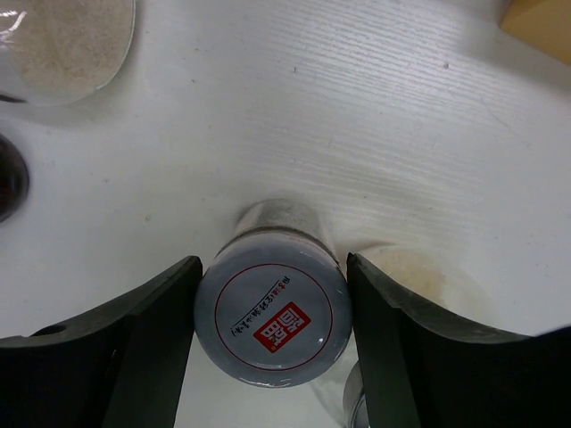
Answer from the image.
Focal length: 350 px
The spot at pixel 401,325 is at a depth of 7.9 centimetres.
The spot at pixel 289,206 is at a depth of 21.4 centimetres.
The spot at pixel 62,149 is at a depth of 21.8 centimetres.
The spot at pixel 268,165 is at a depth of 21.8 centimetres.
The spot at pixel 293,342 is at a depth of 12.5 centimetres.
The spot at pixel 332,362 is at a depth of 12.7 centimetres.
